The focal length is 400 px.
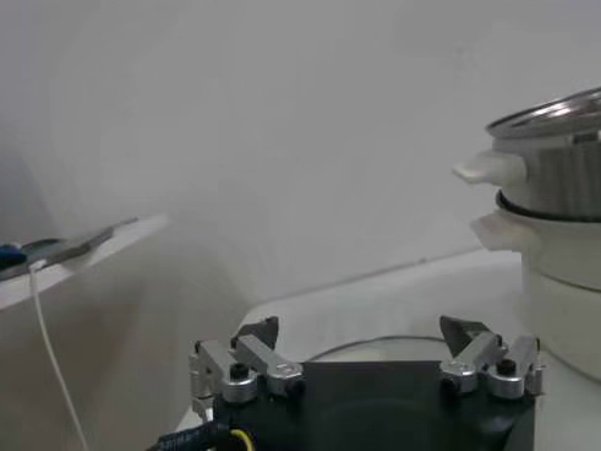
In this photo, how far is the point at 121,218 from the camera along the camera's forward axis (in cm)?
74.7

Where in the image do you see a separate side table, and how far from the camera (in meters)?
(55, 276), 0.404 meters

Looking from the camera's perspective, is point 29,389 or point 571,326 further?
point 29,389

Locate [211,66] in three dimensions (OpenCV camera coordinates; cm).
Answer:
(-14.2, -25.5, 66.4)

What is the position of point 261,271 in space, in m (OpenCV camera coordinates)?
(-0.068, 0.083, 0.735)

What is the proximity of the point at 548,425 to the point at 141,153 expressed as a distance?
686mm

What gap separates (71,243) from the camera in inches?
19.97

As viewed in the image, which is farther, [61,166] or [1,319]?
[1,319]

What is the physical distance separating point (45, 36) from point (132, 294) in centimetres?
45.6

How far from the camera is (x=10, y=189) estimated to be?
76.8cm

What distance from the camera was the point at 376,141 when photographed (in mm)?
652

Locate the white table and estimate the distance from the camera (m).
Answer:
(348, 300), 0.631 m

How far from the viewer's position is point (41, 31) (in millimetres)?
693

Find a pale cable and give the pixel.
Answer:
[50, 354]

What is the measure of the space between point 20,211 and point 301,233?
51.5cm

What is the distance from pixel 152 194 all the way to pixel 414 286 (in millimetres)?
474

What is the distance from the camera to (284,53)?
2.107 ft

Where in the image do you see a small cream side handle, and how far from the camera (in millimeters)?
(486,166), 323 millimeters

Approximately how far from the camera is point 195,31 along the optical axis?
655 millimetres

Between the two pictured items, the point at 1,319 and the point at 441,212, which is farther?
the point at 1,319

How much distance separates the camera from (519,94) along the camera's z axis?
601 mm
